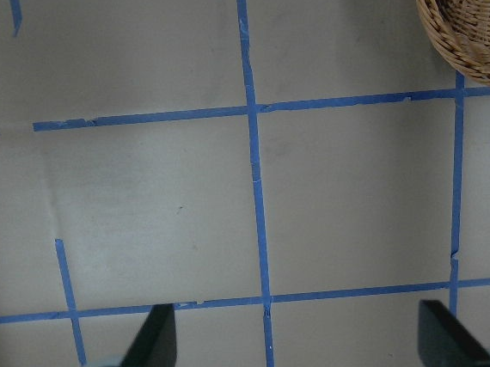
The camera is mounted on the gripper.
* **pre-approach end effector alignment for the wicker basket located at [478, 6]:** 213 millimetres to the right, then 198 millimetres up
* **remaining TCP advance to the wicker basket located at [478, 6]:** 285 millimetres
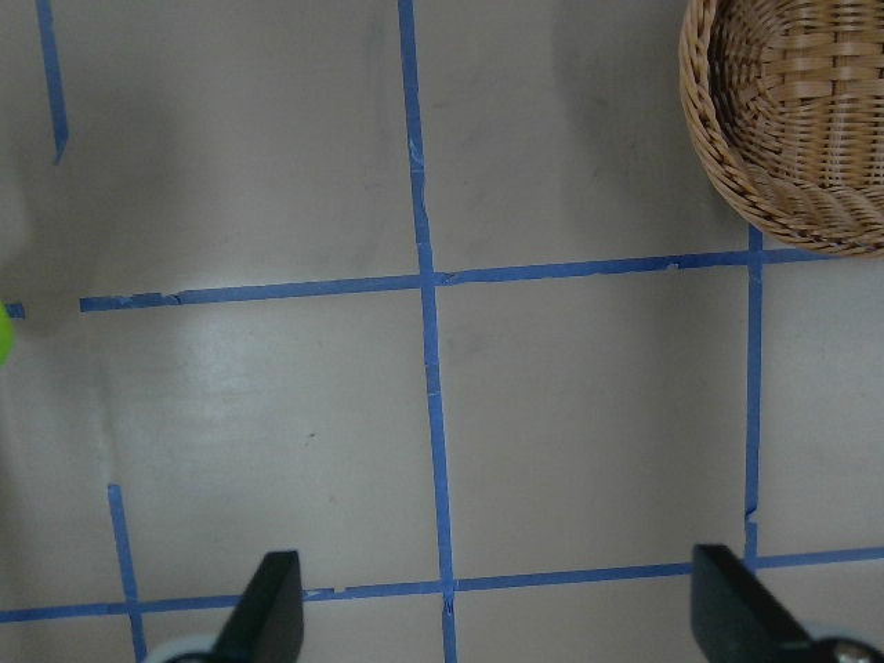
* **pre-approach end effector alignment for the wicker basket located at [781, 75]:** 212 millimetres to the right, then 198 millimetres up
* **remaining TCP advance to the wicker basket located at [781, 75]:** 293 millimetres
